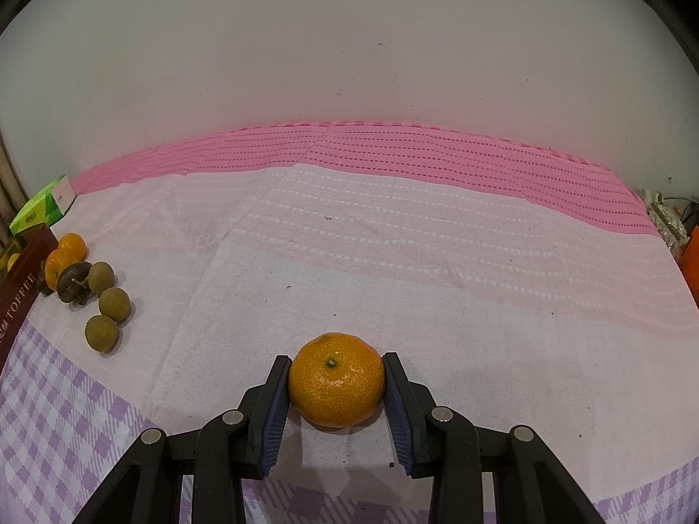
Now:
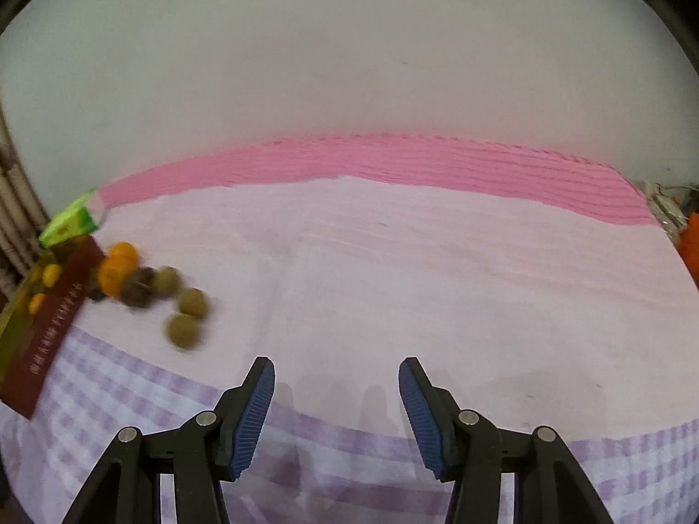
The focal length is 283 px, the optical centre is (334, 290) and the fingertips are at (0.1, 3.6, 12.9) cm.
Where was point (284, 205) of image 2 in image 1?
[229, 197]
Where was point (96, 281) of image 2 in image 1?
[43, 274]
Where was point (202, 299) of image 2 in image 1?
[120, 300]
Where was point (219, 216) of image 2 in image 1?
[165, 207]
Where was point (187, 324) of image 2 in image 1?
[103, 326]
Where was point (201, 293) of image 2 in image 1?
[122, 294]
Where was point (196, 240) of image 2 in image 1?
[137, 234]
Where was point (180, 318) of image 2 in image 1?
[97, 320]
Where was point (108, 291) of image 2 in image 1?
[51, 286]
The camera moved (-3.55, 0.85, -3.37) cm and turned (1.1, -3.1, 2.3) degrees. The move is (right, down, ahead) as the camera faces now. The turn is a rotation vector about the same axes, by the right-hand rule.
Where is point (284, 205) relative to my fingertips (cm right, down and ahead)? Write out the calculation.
In image 1: (229, 197)
Lens distortion: too large to triangulate
Depth ≈ 27.7 cm
Right of the camera ≈ -5.1 cm
Down from the camera ≈ -8.6 cm
From the fingertips = (right, down, depth) − fingertips = (-5.1, -8.6, 27.7) − (0.1, 3.6, 12.9) = (-5.2, -12.2, 14.8) cm
Would closing now pinch that exact spot? no
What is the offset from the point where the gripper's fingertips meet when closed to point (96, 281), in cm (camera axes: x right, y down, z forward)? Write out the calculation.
In image 1: (43, 274)
Lens distortion: too large to triangulate
Depth ≈ 21.6 cm
Right of the camera ≈ -24.7 cm
Down from the camera ≈ -0.9 cm
From the fingertips = (right, down, depth) − fingertips = (-24.7, -0.9, 21.6) − (0.1, 3.6, 12.9) = (-24.8, -4.5, 8.7) cm
Would closing now pinch that exact spot? no
